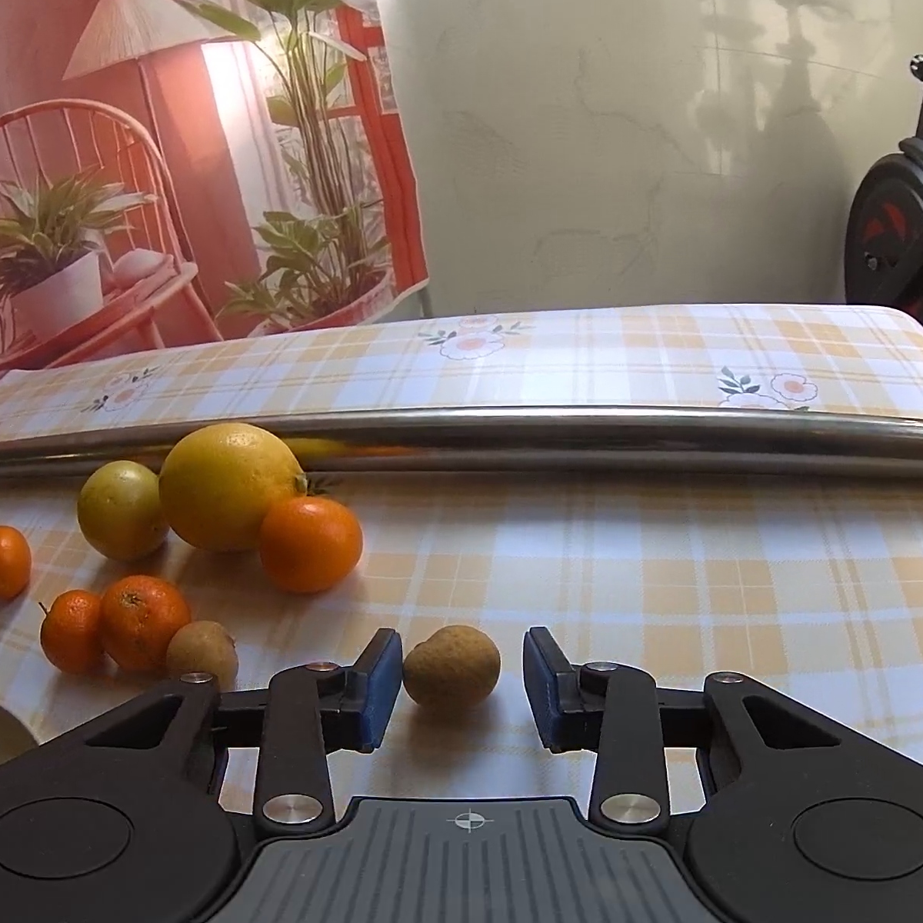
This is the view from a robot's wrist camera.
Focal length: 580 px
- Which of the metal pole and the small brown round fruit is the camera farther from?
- the metal pole
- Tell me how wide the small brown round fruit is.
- approx. 2.9 centimeters
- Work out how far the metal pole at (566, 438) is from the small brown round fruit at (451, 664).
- approx. 10.6 centimeters
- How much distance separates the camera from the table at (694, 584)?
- approx. 18.9 centimeters
